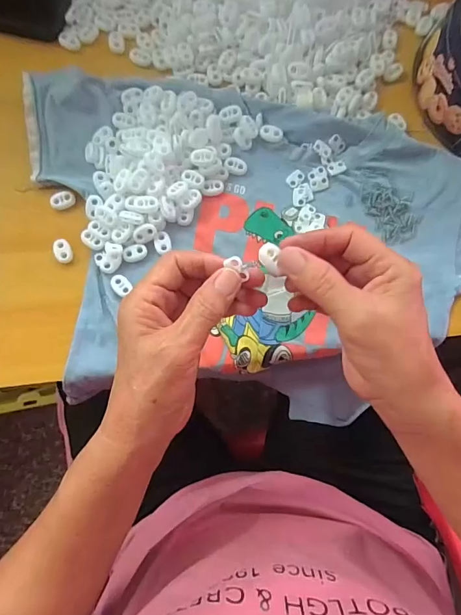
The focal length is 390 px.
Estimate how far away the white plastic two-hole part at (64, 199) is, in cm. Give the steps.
Edge pixels: (49, 200), (76, 200)
True size ≈ 2.5 cm
Size in the image = 76 − 49 = 27 px
Depth = focal length × true size ÷ size in the image = 390 × 2.5 ÷ 27 = 36.1 cm
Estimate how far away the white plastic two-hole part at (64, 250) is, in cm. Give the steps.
Edge pixels: (63, 238), (63, 264)
True size ≈ 2.3 cm
Size in the image = 264 − 238 = 26 px
Depth = focal length × true size ÷ size in the image = 390 × 2.3 ÷ 26 = 34.5 cm
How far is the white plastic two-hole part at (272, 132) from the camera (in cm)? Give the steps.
Edge pixels: (259, 133), (283, 133)
True size ≈ 2.4 cm
Size in the image = 283 − 259 = 24 px
Depth = focal length × true size ÷ size in the image = 390 × 2.4 ÷ 24 = 39.0 cm
